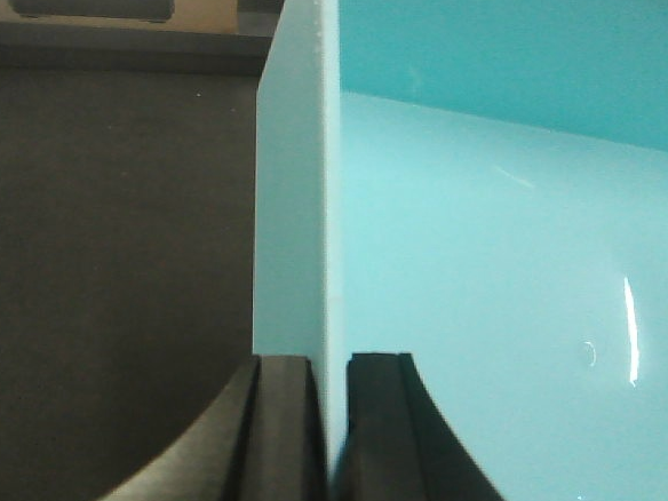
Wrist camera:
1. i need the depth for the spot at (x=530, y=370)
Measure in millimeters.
236 millimetres
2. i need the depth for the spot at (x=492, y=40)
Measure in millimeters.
230 millimetres
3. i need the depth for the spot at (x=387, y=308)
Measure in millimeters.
221 millimetres
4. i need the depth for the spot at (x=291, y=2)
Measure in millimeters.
169 millimetres
